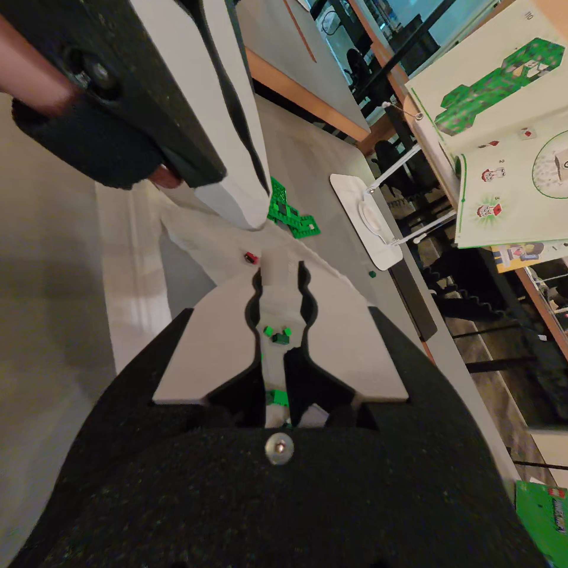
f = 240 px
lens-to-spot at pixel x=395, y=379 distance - 3 inches
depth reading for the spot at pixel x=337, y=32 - 136 inches
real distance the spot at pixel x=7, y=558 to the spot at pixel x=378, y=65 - 108 inches
